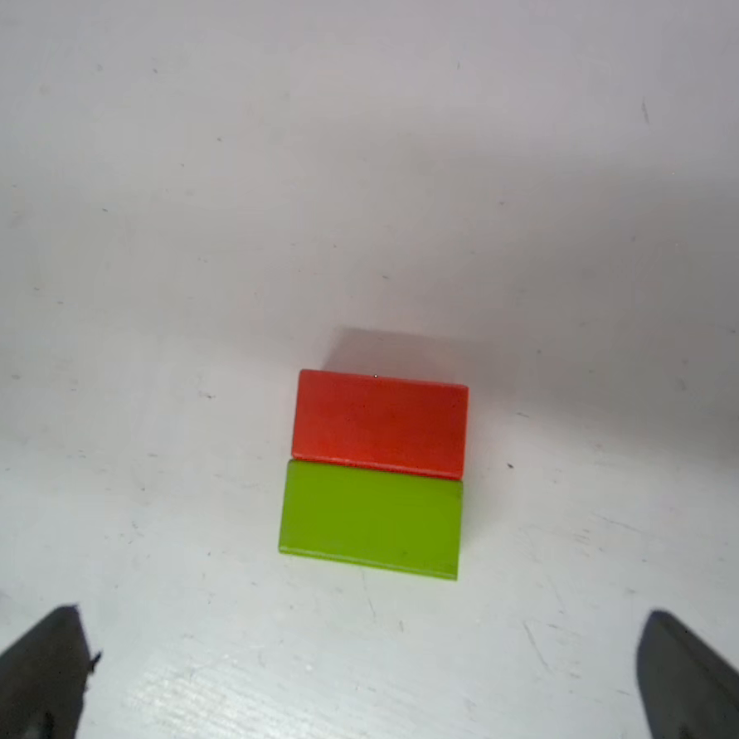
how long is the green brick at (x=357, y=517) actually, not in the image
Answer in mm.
about 59mm
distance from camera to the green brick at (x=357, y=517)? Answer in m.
about 0.188m
